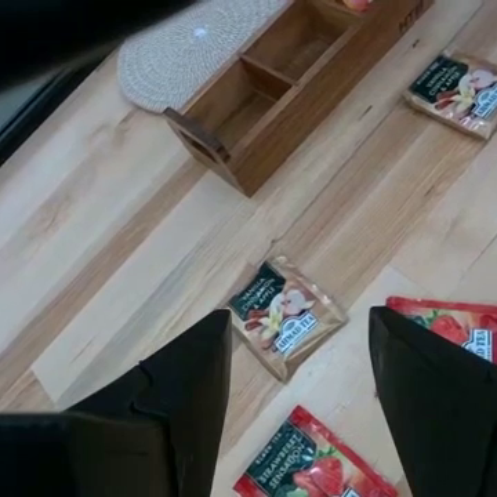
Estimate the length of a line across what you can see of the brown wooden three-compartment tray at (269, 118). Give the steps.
True size ≈ 9.0 cm
Edge pixels: (262, 30), (339, 103)
Apparent size = √((339 - 262)² + (103 - 30)²) = 106 px
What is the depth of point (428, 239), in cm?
30.8
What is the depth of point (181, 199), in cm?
39.2
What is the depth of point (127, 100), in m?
0.467
